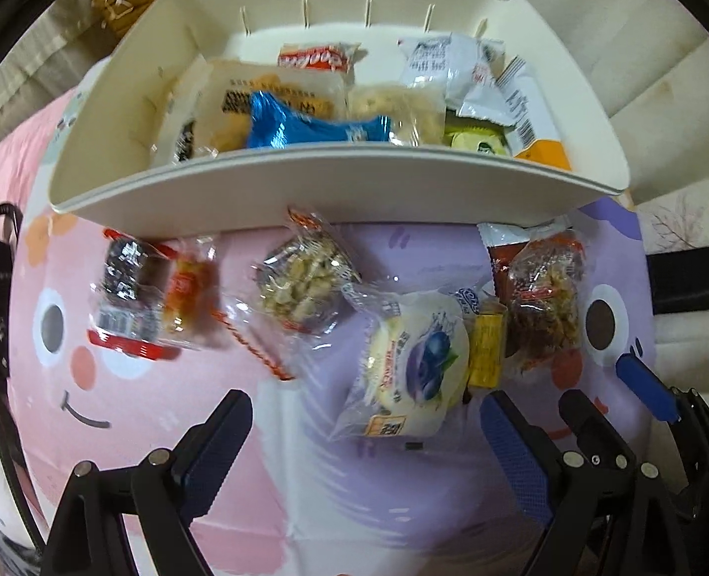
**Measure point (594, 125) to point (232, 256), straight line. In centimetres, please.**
24 cm

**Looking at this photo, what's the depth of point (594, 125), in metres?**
0.12 m

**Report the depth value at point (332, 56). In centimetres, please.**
19 cm

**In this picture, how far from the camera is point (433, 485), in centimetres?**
16 cm

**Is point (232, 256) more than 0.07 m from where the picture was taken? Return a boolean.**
true

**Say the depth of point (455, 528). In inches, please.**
6 in

